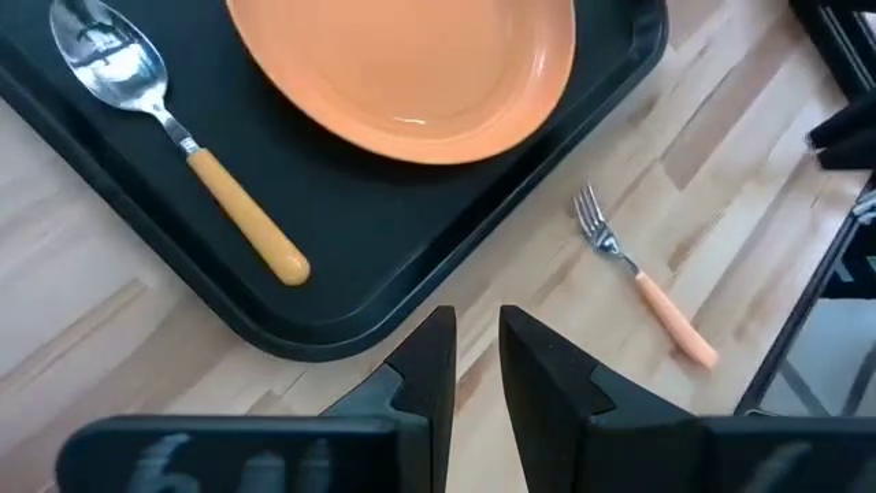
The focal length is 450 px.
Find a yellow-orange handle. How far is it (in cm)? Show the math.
Pixel: (284, 259)
Opposite edges: (193, 155), (304, 281)
Size in the image = √((304 − 193)² + (281 − 155)²) = 168 px
Actual size ≈ 9.8 cm
Distance = focal length × actual size / size in the image = 450 × 9.8 / 168 = 26.2 cm
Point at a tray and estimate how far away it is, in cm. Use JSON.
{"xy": [388, 219], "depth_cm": 30.7}
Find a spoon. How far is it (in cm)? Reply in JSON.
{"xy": [114, 60], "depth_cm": 24.3}
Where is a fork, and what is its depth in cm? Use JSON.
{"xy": [600, 237], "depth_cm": 37.5}
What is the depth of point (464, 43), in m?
0.338
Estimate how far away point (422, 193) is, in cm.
31.8
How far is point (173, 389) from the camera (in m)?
0.251
